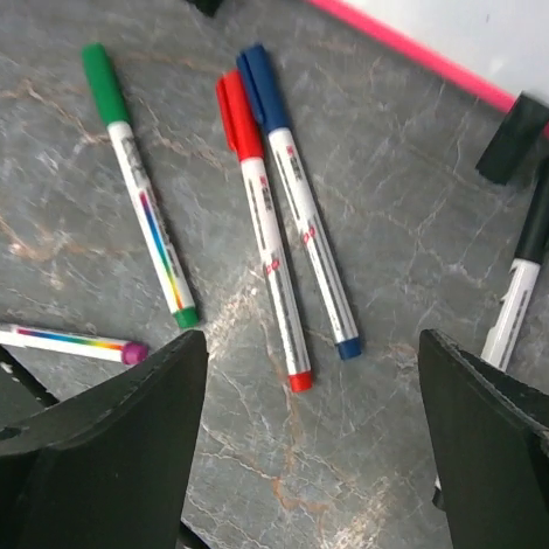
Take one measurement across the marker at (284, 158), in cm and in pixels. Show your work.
Physical size ≈ 13.8 cm
Opposite edges: (249, 49), (350, 358)
Size in pixels = √((350 − 249)² + (358 − 49)²) = 325 px
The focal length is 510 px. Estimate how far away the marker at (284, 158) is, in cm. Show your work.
Depth = focal length × physical size / size in pixels = 510 × 13.8 / 325 = 21.7 cm
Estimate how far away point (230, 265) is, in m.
0.225
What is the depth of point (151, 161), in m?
0.237
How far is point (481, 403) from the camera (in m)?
0.090
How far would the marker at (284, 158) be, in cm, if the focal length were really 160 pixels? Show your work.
Depth = focal length × physical size / size in pixels = 160 × 13.8 / 325 = 6.8 cm
